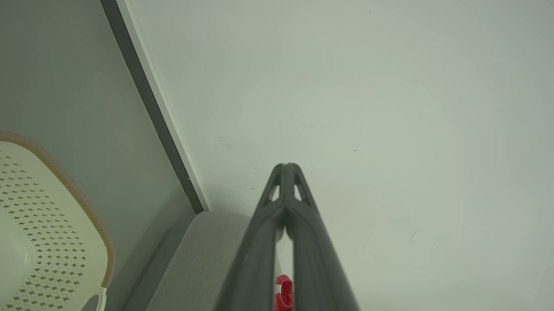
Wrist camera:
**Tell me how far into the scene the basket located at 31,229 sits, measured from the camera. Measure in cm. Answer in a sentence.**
The camera sees the basket located at 31,229 at a depth of 35.2 centimetres.

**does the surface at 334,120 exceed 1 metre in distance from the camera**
no

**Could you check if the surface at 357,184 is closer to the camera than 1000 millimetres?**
yes

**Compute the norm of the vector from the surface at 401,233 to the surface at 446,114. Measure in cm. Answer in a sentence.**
Going straight from the surface at 401,233 to the surface at 446,114 covers 42.9 centimetres.

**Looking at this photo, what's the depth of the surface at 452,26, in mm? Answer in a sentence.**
The surface at 452,26 sits 502 millimetres from the camera.

